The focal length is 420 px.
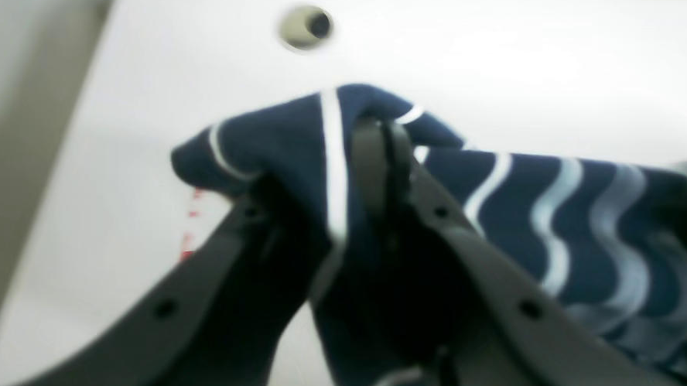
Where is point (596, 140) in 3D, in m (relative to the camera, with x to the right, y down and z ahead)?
(0.243, -0.051, 0.396)

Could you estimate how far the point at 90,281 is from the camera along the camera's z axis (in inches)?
15.01

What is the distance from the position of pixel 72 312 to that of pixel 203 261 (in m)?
0.374

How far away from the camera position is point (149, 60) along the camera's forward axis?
474 mm

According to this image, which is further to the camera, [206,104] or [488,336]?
[206,104]

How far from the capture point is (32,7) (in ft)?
1.605

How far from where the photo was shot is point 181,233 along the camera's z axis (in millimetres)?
393

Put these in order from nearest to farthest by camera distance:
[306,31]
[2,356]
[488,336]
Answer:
[488,336] → [2,356] → [306,31]

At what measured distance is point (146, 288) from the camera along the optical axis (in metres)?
0.375

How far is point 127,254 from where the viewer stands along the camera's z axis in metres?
0.389

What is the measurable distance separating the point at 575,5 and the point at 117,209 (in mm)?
534

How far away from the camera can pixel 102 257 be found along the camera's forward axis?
38.9cm

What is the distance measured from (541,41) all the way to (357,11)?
20.9 centimetres

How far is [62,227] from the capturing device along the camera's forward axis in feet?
1.319

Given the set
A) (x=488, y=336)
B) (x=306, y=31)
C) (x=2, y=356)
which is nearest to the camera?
(x=488, y=336)

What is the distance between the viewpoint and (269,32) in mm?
479

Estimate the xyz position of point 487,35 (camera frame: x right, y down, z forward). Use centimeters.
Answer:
(15.9, -17.5, 45.4)

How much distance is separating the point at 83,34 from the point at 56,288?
35.5cm

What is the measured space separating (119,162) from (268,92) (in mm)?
165

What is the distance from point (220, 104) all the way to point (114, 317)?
0.225 metres

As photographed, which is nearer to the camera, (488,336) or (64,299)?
(488,336)

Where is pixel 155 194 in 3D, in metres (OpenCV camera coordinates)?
(-0.181, 0.001, 0.410)
